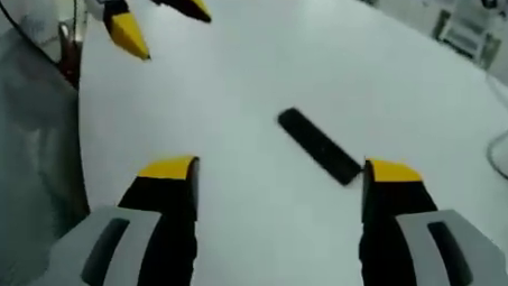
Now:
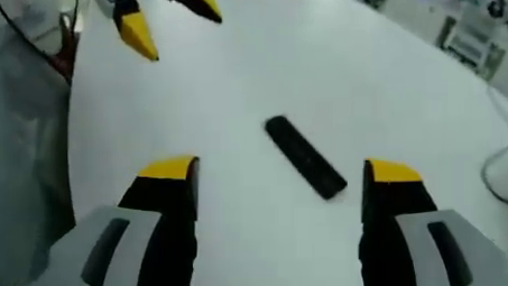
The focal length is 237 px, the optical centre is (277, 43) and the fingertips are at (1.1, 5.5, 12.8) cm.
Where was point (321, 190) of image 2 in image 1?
[337, 176]
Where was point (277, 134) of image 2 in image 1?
[290, 125]
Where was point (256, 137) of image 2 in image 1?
[266, 130]
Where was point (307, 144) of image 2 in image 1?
[321, 133]
